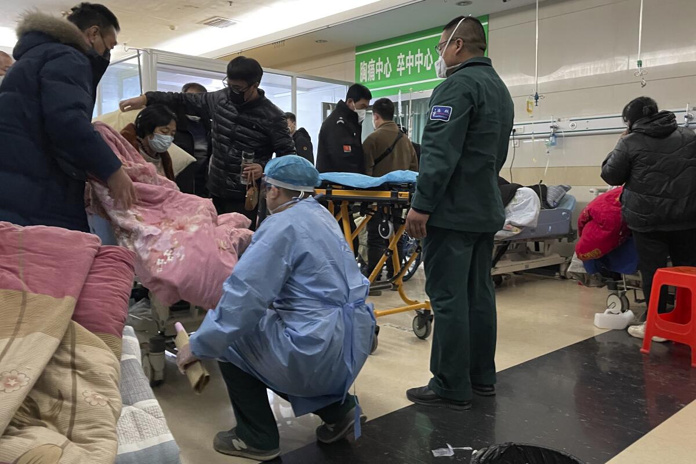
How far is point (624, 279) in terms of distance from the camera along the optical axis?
3.95 meters

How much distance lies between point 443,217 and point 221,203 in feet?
4.81

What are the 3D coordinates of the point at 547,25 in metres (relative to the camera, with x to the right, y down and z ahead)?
(2.19, -2.26, 5.92)

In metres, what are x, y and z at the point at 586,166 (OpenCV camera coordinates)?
(2.50, -0.69, 5.66)

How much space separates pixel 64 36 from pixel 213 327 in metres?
1.10

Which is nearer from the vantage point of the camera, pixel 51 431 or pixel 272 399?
pixel 51 431

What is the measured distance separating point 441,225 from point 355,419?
865mm

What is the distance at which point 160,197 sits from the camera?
2287 mm

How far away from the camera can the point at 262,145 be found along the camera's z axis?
3.06 metres

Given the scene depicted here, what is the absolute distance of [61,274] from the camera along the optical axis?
123 centimetres

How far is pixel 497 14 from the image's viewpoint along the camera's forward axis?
6.35m

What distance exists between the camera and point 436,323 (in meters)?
2.33

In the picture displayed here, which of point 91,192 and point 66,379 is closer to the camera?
point 66,379

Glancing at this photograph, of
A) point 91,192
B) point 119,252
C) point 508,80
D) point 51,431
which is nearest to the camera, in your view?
point 51,431

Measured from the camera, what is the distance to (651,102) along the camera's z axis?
3.42 meters

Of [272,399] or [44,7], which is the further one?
[44,7]

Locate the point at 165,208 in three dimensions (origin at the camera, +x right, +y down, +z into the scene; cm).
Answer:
(-77, -10, 227)

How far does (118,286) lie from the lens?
52.1 inches

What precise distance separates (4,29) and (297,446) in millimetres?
8740

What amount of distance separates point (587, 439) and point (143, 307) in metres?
2.03

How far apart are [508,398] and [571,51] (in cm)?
454

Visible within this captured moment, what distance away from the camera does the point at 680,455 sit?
76.8 inches

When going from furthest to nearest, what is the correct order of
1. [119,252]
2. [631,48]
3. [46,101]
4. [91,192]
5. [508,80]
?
[508,80], [631,48], [91,192], [46,101], [119,252]
